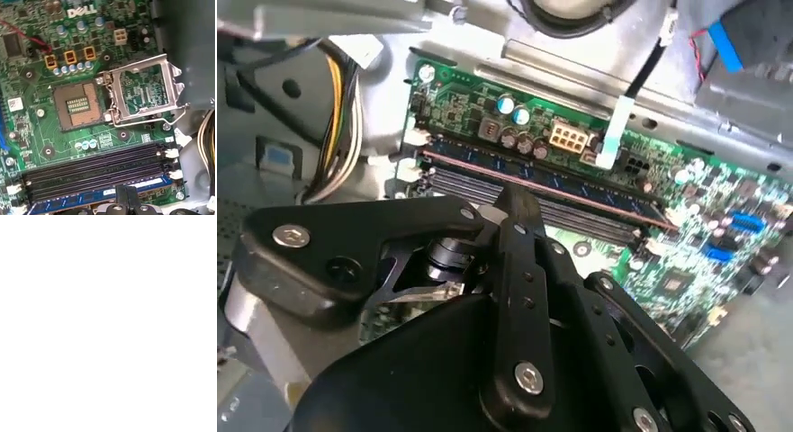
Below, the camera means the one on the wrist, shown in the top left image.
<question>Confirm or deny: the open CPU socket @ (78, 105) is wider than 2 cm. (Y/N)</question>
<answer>Y</answer>
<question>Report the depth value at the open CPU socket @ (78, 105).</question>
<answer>~20.6 cm</answer>
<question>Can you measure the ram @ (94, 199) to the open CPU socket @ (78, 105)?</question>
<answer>~8.8 cm</answer>
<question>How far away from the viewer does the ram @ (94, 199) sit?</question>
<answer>~18.9 cm</answer>
